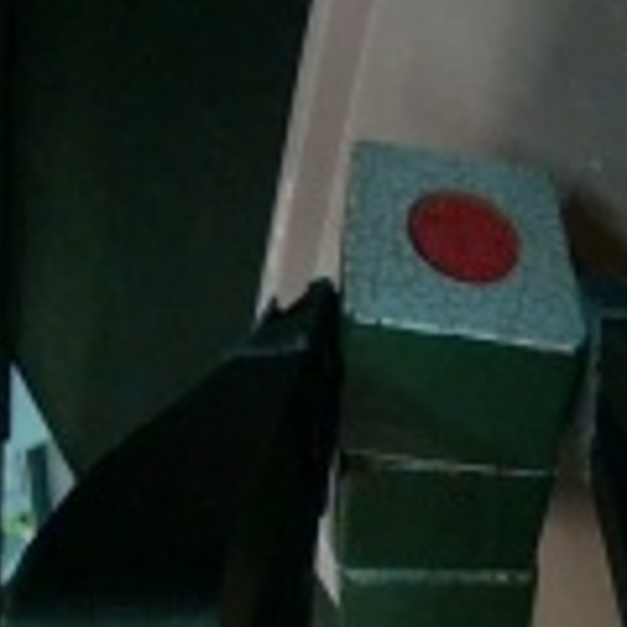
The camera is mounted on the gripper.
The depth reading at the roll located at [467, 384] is 11.9 centimeters.
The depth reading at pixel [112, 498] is 8.6 centimeters.
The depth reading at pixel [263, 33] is 23.4 centimeters.
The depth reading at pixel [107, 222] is 33.6 centimeters.
